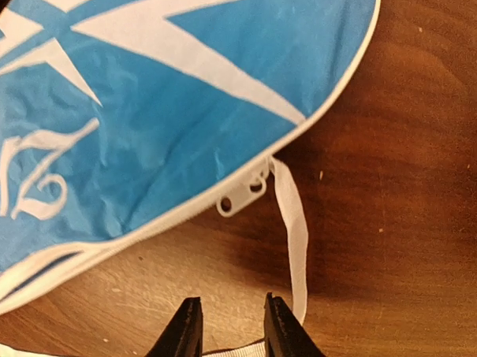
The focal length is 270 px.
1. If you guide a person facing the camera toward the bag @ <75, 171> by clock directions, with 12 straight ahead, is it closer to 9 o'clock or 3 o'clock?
3 o'clock
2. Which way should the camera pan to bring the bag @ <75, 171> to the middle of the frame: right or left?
Left
